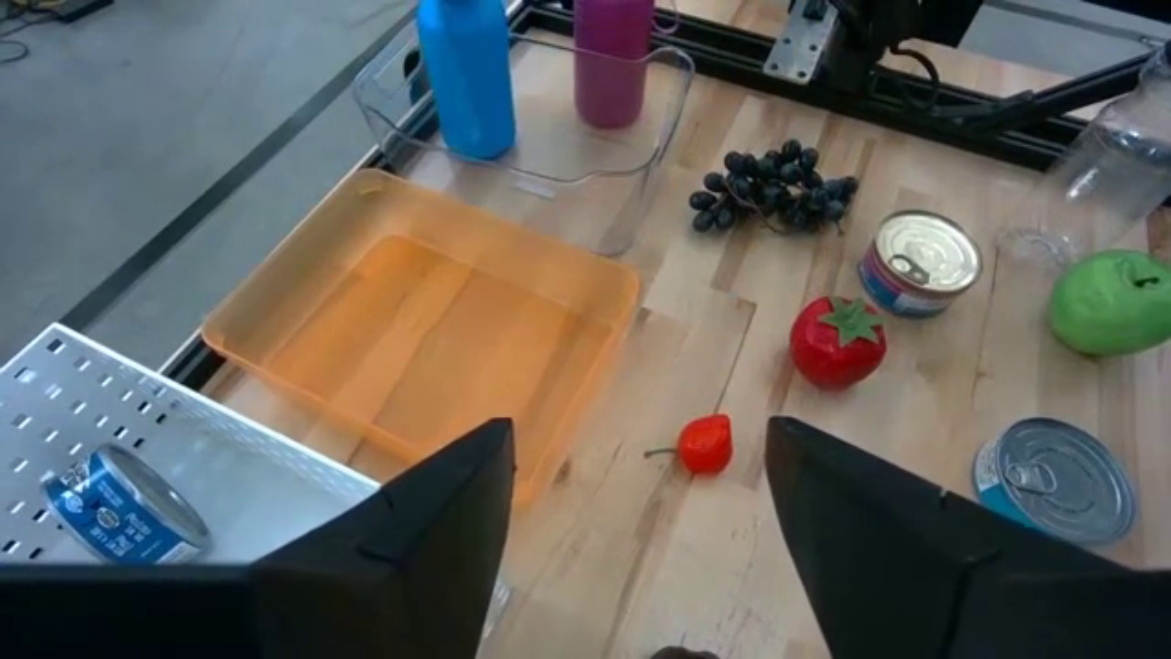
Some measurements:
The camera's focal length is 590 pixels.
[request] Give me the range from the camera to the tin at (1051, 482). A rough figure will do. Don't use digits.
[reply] Thirty-nine centimetres
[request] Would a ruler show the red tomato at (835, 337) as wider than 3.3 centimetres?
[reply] Yes
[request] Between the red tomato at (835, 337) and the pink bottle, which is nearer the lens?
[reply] The red tomato
